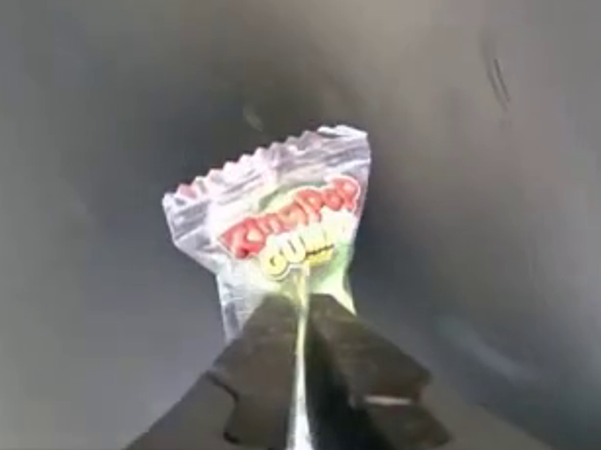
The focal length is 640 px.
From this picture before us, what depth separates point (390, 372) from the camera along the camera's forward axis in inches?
3.00

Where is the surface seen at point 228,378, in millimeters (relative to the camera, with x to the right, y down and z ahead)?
(-8, 17, 71)

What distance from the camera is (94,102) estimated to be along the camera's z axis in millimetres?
131

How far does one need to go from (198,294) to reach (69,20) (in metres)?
0.07

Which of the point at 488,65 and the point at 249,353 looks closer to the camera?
the point at 249,353

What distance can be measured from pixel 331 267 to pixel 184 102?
0.05 metres

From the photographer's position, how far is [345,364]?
0.08m

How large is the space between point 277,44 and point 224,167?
28 mm

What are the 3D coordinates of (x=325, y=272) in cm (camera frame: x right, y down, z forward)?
(0.5, 0.9, 12.6)

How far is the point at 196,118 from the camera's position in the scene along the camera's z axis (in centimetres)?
13.3

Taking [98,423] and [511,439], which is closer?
[511,439]

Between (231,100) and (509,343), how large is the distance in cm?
8.1

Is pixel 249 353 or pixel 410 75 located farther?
pixel 410 75

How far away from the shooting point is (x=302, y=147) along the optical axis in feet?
0.42

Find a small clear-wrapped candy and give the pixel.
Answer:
[277, 225]

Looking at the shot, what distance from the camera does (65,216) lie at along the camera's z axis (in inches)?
5.37

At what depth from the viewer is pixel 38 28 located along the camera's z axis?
0.13 metres

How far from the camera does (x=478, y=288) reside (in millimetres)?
143
